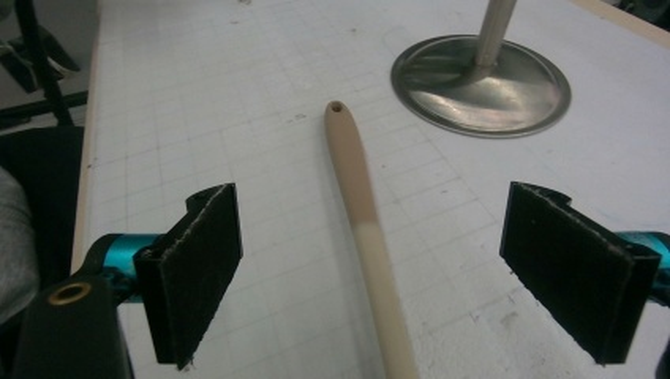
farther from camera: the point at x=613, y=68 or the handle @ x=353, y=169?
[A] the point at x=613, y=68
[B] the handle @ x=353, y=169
[A] the point at x=613, y=68
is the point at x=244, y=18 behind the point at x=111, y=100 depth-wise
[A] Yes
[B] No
[A] Yes
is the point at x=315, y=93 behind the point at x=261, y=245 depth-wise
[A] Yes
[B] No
[A] Yes
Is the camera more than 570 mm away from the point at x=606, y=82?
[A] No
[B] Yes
[A] No
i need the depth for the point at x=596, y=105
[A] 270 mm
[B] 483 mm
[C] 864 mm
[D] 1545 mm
[A] 270 mm
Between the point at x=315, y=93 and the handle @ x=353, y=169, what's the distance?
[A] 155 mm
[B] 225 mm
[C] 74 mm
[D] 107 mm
[D] 107 mm
